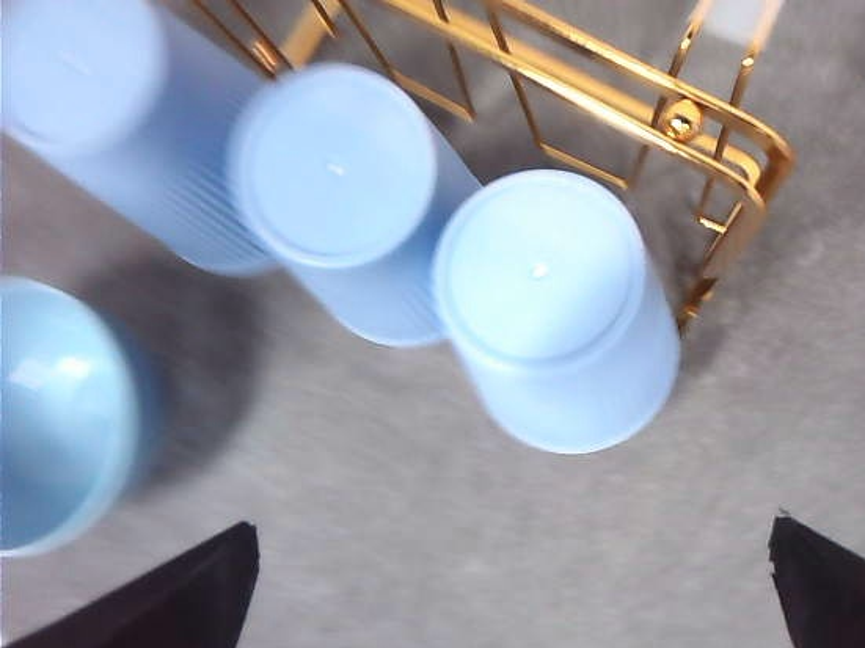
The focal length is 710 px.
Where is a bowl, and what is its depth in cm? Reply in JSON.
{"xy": [55, 416], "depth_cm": 35.6}
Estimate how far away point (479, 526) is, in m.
0.332
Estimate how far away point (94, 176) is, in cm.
22.2
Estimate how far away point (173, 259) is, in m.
0.363
